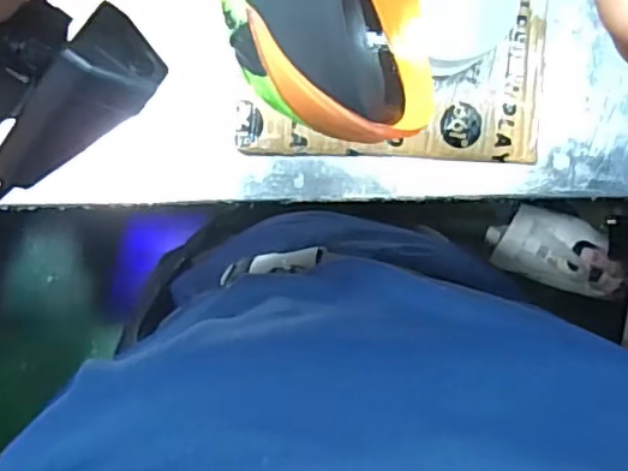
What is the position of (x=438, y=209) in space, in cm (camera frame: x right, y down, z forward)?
(24.6, -5.1, 132.6)

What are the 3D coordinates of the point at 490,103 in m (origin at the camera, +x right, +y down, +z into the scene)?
(0.137, -0.102, 0.519)

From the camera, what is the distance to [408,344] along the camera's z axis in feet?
0.715

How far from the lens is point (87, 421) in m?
0.190

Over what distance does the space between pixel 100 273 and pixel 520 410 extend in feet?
4.154

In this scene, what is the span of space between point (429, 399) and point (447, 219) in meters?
1.174

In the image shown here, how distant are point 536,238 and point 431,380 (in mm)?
1084

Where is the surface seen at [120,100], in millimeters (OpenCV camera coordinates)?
(-60, -42, 219)

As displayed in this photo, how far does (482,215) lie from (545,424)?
117.0cm

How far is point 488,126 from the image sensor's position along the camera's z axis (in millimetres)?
521

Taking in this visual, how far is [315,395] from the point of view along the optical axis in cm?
18.6

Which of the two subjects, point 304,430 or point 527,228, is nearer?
point 304,430

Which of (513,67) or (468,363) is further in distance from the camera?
(513,67)

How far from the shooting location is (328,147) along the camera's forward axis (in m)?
0.526

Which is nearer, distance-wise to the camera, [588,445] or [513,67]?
[588,445]

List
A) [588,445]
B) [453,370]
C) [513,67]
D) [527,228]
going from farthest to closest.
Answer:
[527,228] → [513,67] → [453,370] → [588,445]

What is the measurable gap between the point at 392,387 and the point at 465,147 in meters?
0.366

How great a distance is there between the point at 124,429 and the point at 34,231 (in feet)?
4.029

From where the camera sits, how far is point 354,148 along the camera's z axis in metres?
0.526

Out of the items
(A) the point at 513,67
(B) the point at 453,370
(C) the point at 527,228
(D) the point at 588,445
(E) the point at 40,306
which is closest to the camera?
(D) the point at 588,445

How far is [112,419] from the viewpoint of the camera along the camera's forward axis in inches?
7.38

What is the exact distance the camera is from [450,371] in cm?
19.9

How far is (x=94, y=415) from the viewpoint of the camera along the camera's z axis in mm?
192
